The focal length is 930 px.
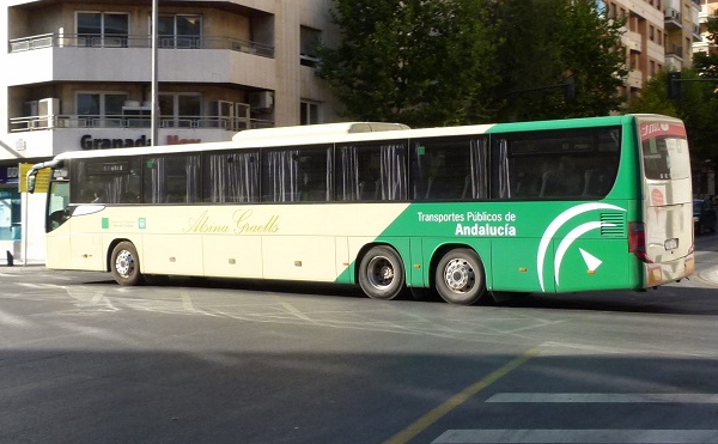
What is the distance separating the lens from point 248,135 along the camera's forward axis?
1952 centimetres

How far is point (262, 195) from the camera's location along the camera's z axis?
748 inches

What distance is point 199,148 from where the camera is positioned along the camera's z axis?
65.4ft

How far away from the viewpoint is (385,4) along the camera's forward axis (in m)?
33.7

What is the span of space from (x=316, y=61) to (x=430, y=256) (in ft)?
67.4

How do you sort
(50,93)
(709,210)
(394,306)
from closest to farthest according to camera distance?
(394,306), (50,93), (709,210)

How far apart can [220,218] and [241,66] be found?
1429cm

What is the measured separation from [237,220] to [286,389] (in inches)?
435

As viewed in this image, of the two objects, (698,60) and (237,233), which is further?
(698,60)

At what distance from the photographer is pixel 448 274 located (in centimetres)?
1637

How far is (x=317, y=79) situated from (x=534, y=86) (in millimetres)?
8432

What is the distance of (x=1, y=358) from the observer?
10.8 m

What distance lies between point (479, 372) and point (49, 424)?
407 cm

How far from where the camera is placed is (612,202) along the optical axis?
568 inches

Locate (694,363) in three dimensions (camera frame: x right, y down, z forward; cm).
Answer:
(344, 145, 956)

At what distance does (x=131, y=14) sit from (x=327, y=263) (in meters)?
18.9

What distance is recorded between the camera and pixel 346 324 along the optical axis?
13420 mm

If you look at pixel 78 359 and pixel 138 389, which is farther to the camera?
pixel 78 359

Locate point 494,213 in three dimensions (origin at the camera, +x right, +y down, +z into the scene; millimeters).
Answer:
(2286, -141, 15700)

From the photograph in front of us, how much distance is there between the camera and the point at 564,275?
1499cm

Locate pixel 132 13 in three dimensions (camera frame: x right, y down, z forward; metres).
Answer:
(-8.07, -7.41, 33.21)

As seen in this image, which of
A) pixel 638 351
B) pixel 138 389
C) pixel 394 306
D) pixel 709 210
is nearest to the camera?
pixel 138 389

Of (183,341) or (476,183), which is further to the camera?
(476,183)
